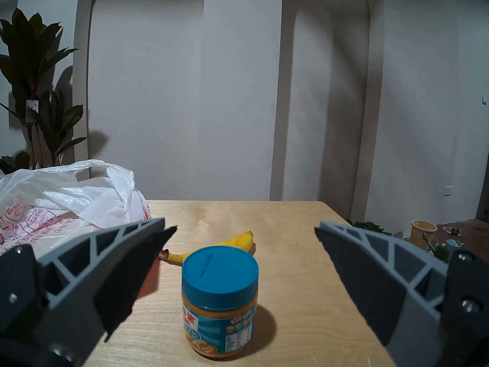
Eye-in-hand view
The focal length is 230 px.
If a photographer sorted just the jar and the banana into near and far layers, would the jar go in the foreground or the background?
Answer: the foreground
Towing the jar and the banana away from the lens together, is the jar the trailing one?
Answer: yes
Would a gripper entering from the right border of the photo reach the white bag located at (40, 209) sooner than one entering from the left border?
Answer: no
